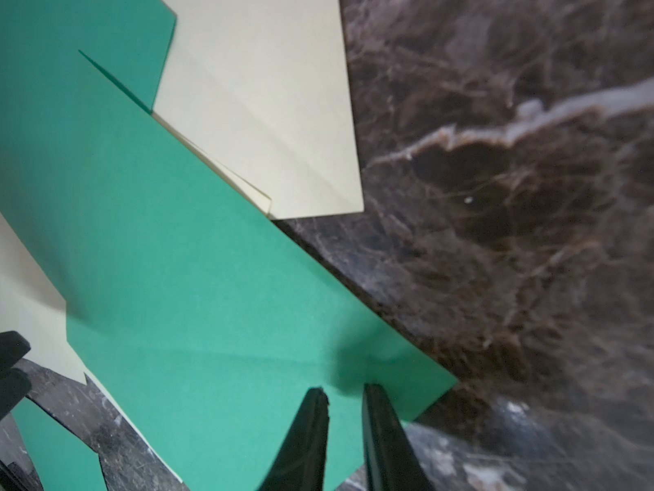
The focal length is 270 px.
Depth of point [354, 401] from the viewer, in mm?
101 millimeters
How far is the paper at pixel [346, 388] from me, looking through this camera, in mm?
101 millimeters
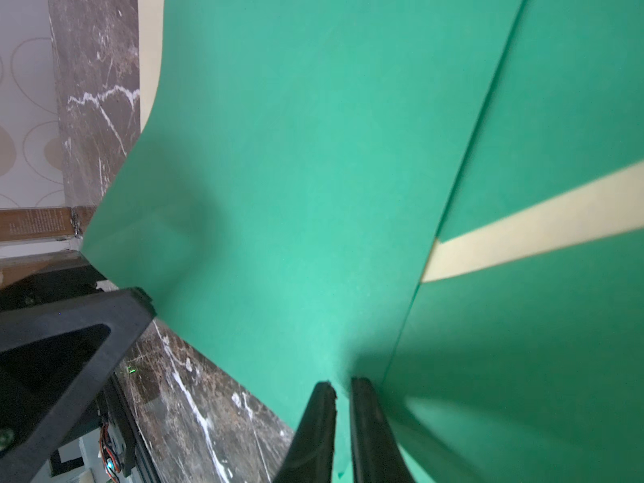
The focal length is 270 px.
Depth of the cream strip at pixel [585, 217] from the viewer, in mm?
51 millimeters
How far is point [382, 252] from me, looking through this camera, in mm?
81 millimeters
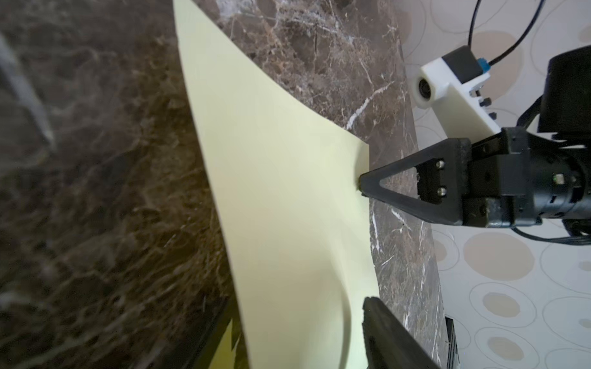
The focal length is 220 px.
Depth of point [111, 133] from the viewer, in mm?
74 millimeters
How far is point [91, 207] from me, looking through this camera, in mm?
69 millimeters
